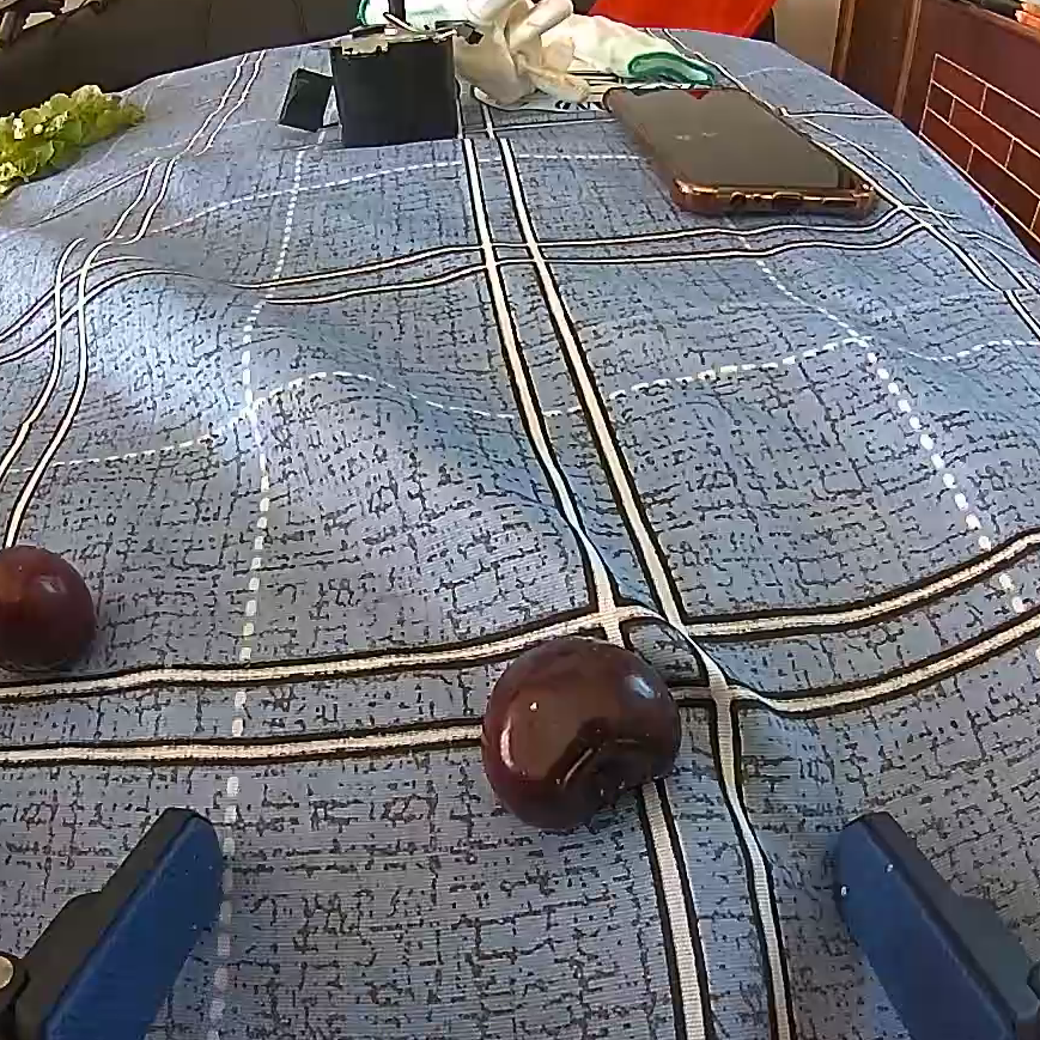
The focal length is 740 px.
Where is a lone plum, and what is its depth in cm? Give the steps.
Position in the image: (579, 731)
Opposite edges: (489, 780), (656, 673)
Size in pixels = √((656 − 489)² + (780 − 673)²) = 198 px
Real size ≈ 2.9 cm
Depth = focal length × real size / size in pixels = 740 × 2.9 / 198 = 10.8 cm
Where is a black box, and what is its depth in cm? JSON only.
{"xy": [396, 86], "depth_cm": 26.3}
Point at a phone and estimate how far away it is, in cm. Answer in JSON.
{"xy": [736, 150], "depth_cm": 24.3}
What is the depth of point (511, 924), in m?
0.101
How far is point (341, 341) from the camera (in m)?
0.184
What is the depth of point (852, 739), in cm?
11.4
